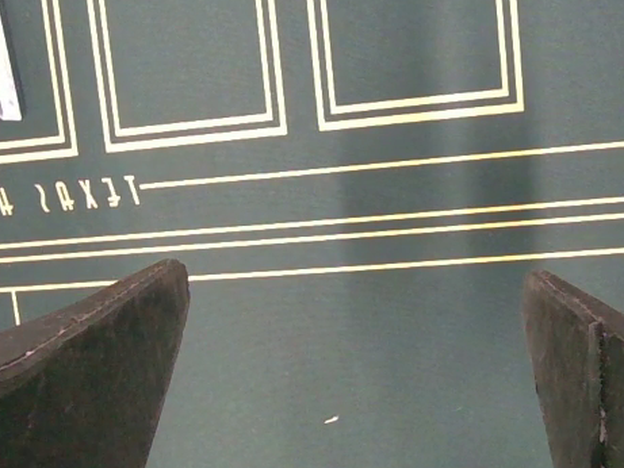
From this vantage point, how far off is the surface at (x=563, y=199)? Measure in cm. 20.9
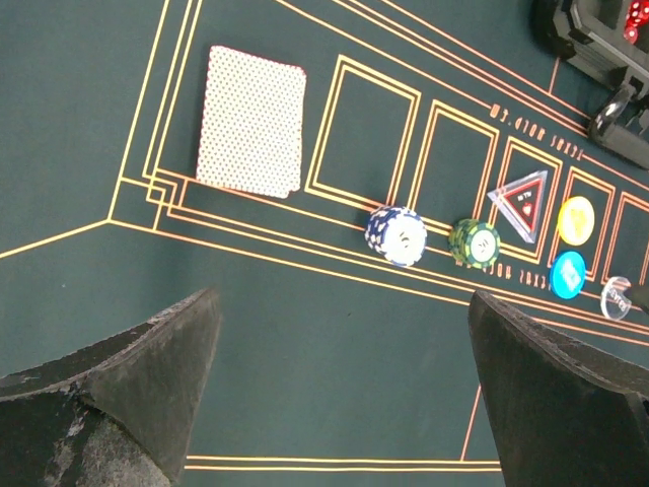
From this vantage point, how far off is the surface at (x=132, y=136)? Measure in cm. 28.5
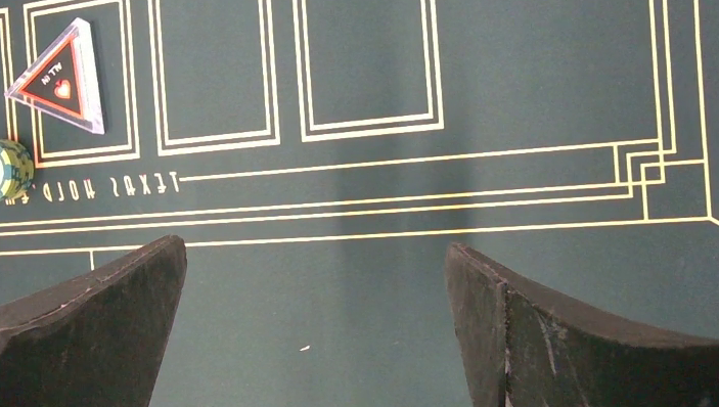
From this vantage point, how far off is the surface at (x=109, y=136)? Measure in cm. 26.4
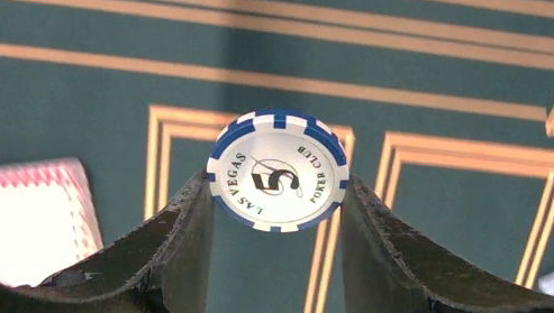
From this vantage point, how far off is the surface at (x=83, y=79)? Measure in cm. 17.9
